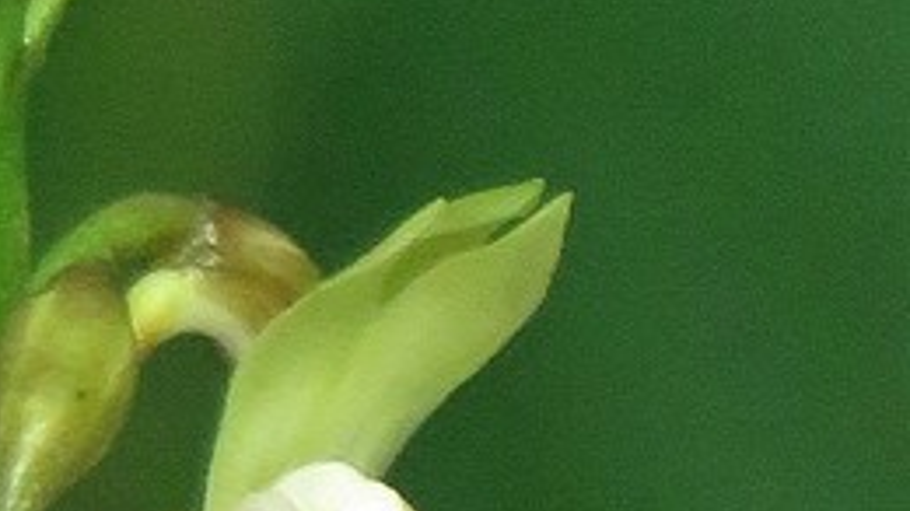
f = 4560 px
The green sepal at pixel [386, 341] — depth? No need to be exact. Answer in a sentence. The image puts the green sepal at pixel [386, 341] at a depth of 4 inches.
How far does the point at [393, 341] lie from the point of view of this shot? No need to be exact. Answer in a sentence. The z-distance from the camera to the point at [393, 341] is 4 inches.
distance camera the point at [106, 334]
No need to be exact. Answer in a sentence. Along the camera's viewing axis, the point at [106, 334] is 4 inches out.
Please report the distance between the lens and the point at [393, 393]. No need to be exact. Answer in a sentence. Measured from the camera, the point at [393, 393] is 4 inches away.
